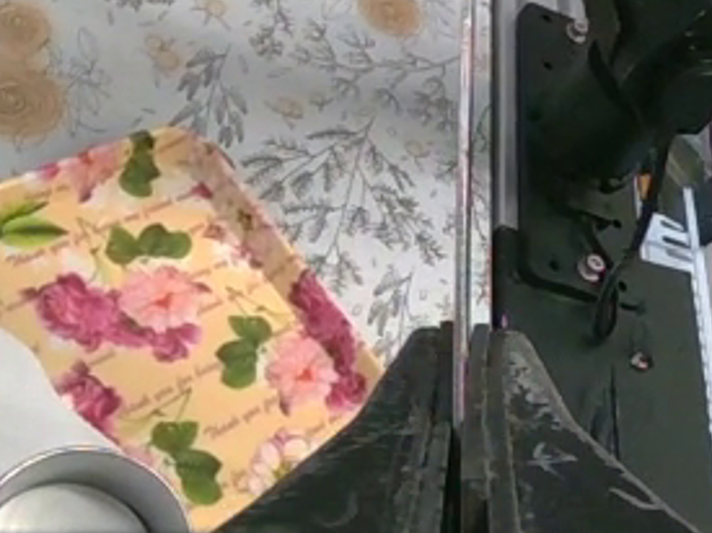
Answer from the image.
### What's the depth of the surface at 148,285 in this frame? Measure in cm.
47.2 cm

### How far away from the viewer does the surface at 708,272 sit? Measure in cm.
60.9 cm

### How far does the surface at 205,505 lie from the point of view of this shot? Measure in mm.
433 mm

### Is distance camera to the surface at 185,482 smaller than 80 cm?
Yes

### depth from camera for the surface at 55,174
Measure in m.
0.473 m

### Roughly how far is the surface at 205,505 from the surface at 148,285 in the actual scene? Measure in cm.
9.5 cm

